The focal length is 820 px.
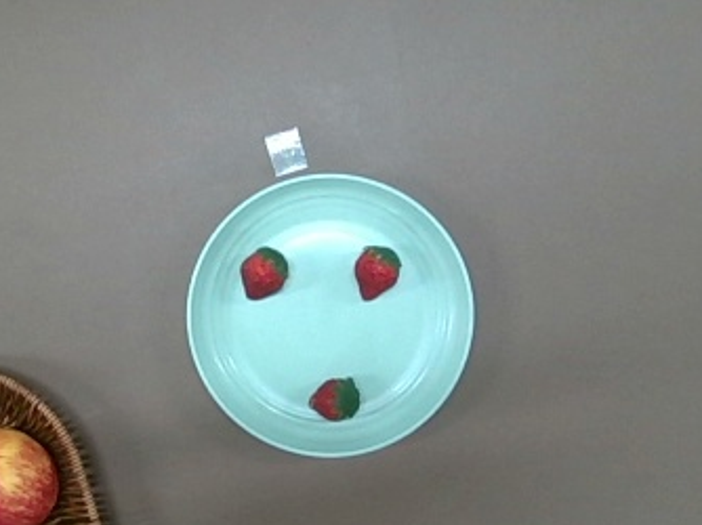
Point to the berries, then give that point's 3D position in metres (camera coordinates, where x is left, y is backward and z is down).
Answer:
[265,274], at (0.060, -0.563, 0.008)

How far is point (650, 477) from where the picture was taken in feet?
1.973

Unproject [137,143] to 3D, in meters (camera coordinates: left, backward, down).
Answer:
(0.154, -0.579, -0.085)

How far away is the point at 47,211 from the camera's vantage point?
0.577 meters

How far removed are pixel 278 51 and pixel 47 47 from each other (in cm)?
16.7

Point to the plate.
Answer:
(230, 347)

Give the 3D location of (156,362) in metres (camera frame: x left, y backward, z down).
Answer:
(0.143, -0.584, 0.073)

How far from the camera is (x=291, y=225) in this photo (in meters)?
0.581

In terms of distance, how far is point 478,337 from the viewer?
1.947 feet

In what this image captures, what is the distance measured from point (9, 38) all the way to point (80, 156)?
0.326ft

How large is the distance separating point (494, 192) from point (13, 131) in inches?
13.71

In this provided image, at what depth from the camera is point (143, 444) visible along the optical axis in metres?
0.585

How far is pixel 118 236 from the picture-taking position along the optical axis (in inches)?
22.84

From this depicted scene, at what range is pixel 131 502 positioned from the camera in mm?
586

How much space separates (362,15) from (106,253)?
0.248 meters

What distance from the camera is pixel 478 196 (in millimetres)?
591

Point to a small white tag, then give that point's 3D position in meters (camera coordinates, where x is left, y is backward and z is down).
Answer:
[288, 150], at (0.045, -0.584, -0.079)
